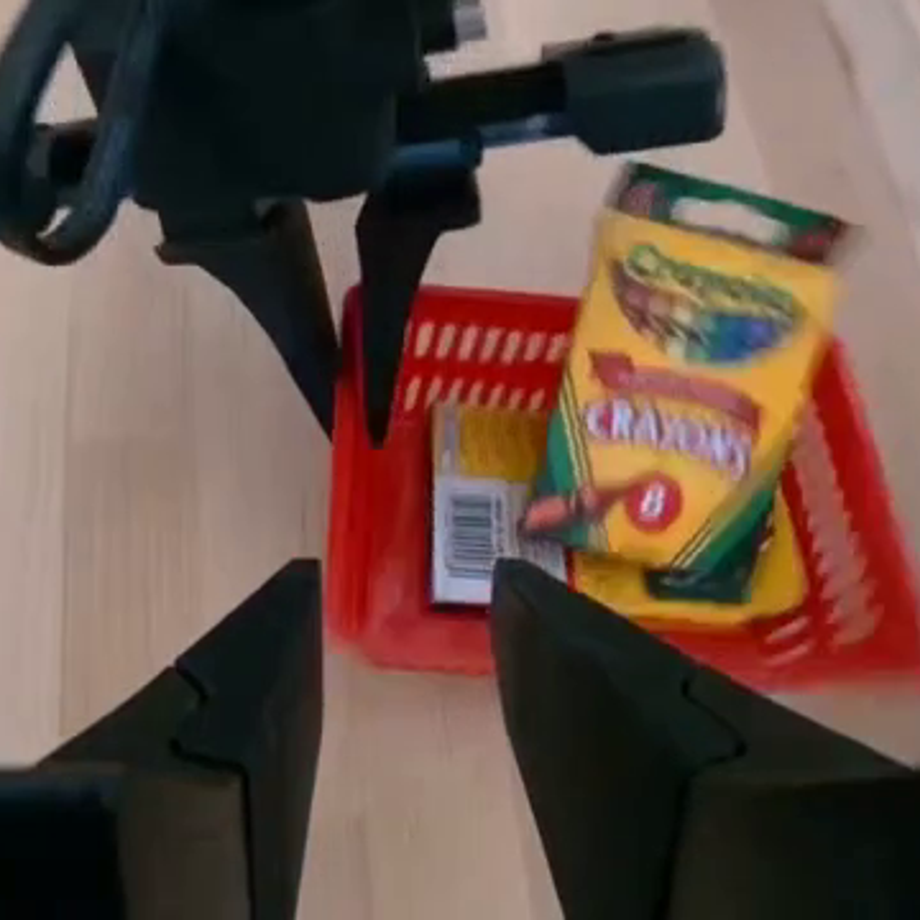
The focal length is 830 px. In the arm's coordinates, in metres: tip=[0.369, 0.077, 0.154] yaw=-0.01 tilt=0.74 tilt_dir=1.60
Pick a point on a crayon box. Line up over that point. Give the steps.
Crayon box: at (681, 407)
Going straight down, the gripper lands at: (394, 710)
Error right in the image ≈ 0.076 m
Error up in the image ≈ 0.072 m
Image right, in the arm's axes = (cos(yaw), sin(yaw)) = (cos(-0.01), sin(-0.01)) = (1.000, -0.010)
Image up, in the arm's axes = (-sin(yaw), cos(yaw)) = (0.010, 1.000)
Move = error right × image right + error up × image up = 0.076 × (1.000, -0.010) + 0.072 × (0.010, 1.000) = (0.077, 0.071) m
Target = tip + move = (0.369, 0.077) + (0.077, 0.071) = (0.446, 0.148) m
Length of the move = √(0.077² + 0.071²) = 0.105 m
Already lined up (within 0.02 m)? 0.105 ≥ 0.02, so no
